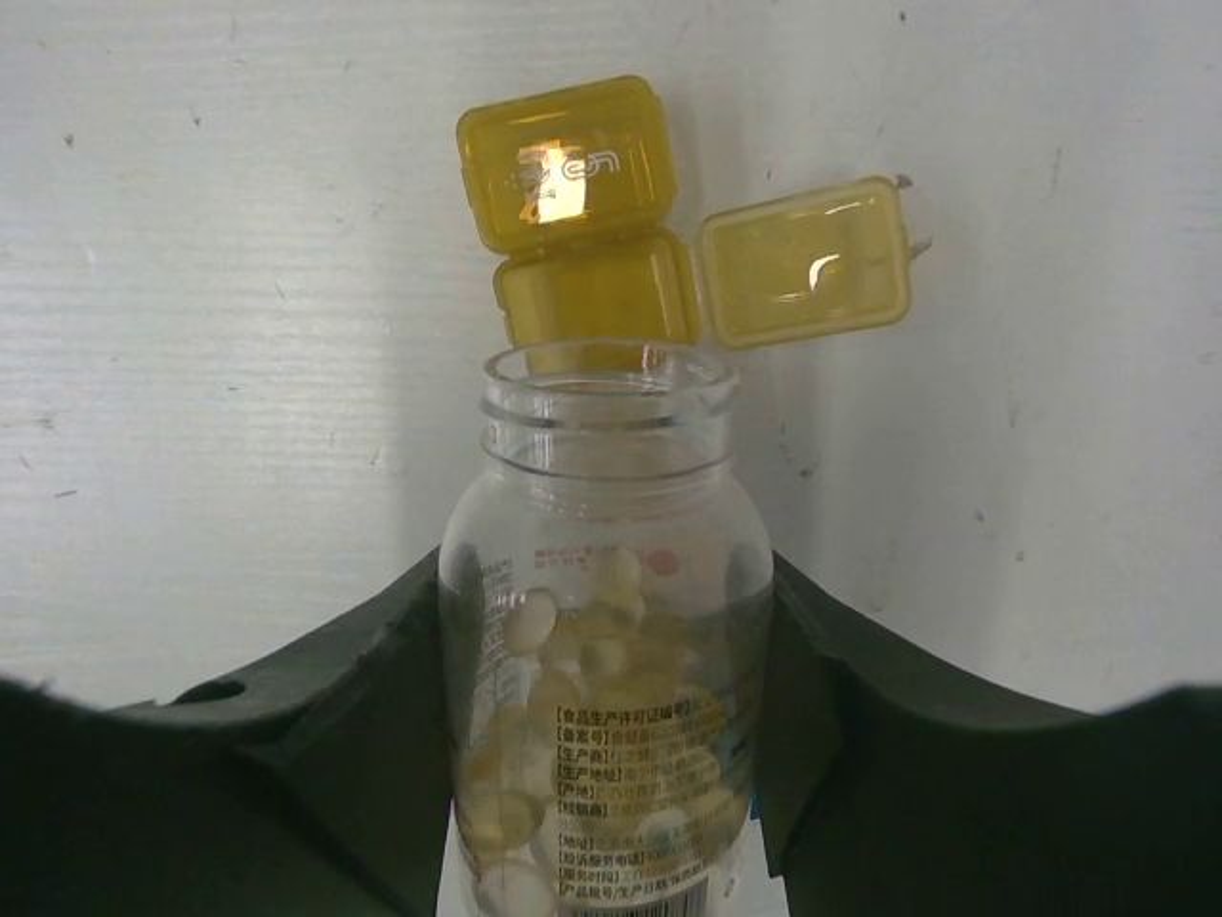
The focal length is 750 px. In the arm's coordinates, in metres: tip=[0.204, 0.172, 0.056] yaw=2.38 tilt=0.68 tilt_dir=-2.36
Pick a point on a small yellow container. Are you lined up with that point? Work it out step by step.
Small yellow container: at (592, 291)
Spot straight below the gripper: (606, 551)
Gap right in the picture ≈ -0.003 m
Gap up in the picture ≈ 0.051 m
Picture right, in the arm's axes = (cos(yaw), sin(yaw)) = (cos(2.38), sin(2.38)) = (-0.724, 0.690)
Picture up, in the arm's axes = (-sin(yaw), cos(yaw)) = (-0.690, -0.724)
Move = gap right × picture right + gap up × picture up = -0.003 × (-0.724, 0.690) + 0.051 × (-0.690, -0.724) = (-0.033, -0.039) m
Target = tip + move = (0.204, 0.172) + (-0.033, -0.039) = (0.171, 0.133) m
Distance to move = √((-0.033)² + (-0.039)²) = 0.051 m
Lined up (within 0.02 m)? 0.051 ≥ 0.02, so no
